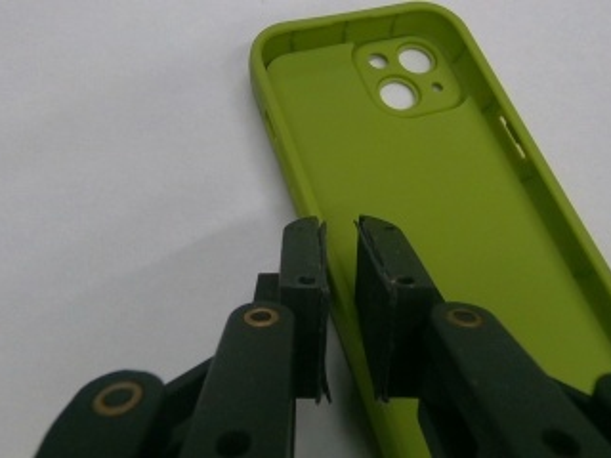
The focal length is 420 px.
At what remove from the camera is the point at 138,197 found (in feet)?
0.38

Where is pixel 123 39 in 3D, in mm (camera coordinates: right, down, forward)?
(-61, -64, 137)

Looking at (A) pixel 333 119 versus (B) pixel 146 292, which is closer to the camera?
(B) pixel 146 292

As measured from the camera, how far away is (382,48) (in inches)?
5.80

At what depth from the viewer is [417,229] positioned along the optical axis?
114 millimetres

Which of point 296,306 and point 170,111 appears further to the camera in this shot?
point 170,111

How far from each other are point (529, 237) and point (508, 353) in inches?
2.90

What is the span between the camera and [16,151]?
11.7 cm

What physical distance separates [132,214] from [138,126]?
2.9 centimetres

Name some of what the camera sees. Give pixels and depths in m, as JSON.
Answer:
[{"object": "green phone case", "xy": [453, 218], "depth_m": 0.118}]

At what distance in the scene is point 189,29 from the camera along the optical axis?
0.14 m

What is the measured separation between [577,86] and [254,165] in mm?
124

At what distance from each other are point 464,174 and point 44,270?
12.1 centimetres

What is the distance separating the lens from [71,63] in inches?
5.15

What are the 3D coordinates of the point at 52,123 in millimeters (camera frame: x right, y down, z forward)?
(-76, -32, 122)

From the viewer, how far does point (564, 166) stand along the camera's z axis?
14.0cm

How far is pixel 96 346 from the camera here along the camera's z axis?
10.1 cm

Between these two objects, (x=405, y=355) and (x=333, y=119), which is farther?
(x=333, y=119)
